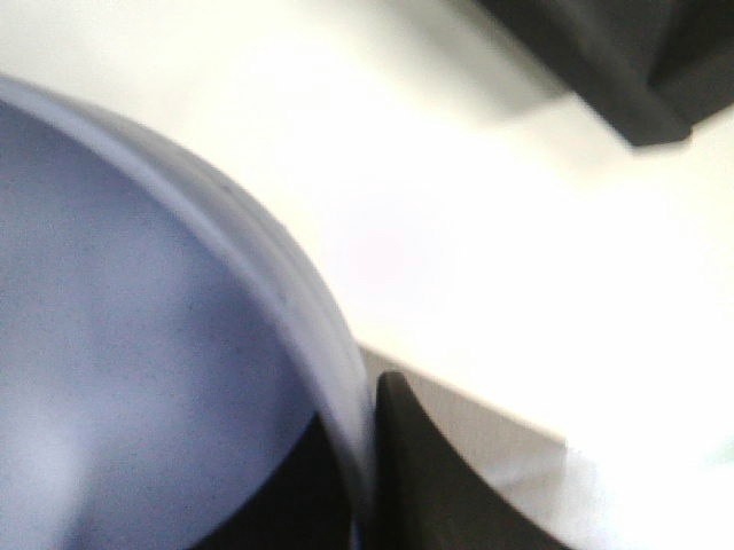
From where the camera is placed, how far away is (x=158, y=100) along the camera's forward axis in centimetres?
34.5

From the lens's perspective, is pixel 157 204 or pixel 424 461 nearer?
pixel 424 461

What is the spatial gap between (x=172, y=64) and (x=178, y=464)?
0.250m

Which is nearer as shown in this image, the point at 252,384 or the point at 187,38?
the point at 252,384

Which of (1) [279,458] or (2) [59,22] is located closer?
(1) [279,458]

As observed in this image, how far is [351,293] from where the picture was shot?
1.646 feet

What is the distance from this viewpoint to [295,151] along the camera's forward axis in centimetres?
37.6

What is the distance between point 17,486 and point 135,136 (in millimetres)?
103

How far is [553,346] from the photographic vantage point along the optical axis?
583 mm

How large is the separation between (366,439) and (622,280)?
458 mm

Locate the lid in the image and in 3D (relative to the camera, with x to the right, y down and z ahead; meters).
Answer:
[115, 343], at (-0.075, 0.023, 0.164)

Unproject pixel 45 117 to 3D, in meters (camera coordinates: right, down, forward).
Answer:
(-0.078, -0.035, 0.136)

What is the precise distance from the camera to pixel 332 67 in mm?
328

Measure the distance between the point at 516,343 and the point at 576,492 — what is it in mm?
215

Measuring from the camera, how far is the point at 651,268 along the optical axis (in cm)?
48.3

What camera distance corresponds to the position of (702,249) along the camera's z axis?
46.2 cm

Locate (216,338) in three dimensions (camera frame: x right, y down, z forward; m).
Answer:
(-0.042, 0.020, 0.153)

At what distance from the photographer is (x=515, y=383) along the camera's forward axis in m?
0.647
